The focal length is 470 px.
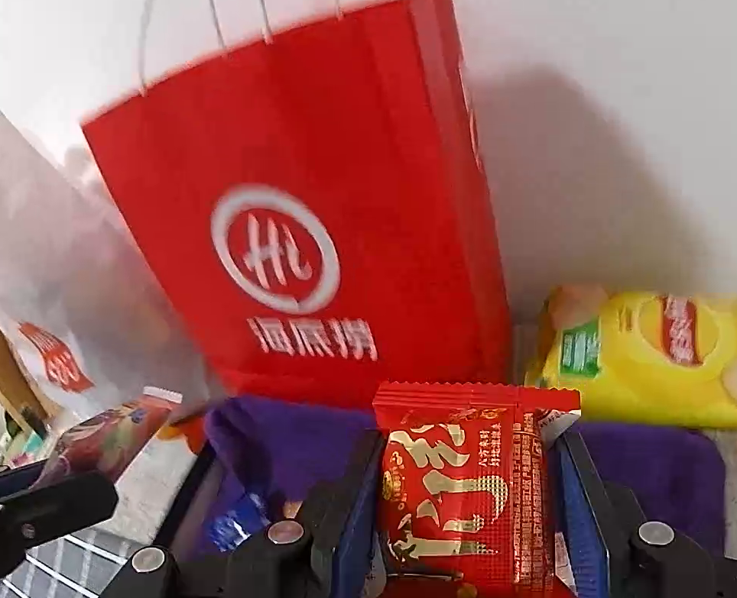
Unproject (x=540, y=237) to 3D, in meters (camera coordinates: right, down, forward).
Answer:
(0.134, -0.050, 0.350)

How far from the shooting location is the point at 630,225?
319 mm

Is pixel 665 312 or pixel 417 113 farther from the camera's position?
pixel 665 312

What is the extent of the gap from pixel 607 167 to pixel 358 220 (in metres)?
0.20

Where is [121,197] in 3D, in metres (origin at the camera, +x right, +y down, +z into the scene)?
(-0.166, -0.067, 0.277)

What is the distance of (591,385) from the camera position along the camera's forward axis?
26.7 cm

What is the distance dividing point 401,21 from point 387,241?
0.356 ft

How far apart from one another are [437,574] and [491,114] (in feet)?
0.99

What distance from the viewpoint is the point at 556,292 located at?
13.28 inches

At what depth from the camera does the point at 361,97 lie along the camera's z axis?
0.615 feet

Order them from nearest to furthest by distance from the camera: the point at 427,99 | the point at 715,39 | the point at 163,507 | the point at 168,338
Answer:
1. the point at 427,99
2. the point at 715,39
3. the point at 163,507
4. the point at 168,338

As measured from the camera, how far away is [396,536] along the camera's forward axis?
9.2 centimetres

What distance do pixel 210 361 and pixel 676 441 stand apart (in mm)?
341

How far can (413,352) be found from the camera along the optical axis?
0.28 m

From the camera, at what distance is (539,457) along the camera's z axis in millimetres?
96

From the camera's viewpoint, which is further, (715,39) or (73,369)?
(73,369)

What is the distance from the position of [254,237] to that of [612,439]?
23.9 cm

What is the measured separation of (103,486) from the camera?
0.14m

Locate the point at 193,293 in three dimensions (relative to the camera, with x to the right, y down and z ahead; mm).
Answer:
(-125, -5, 318)

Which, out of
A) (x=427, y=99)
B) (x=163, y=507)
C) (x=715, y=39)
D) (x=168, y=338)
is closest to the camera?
(x=427, y=99)

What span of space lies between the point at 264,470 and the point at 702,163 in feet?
1.31

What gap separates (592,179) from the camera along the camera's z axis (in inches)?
12.19

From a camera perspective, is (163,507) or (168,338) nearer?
(163,507)
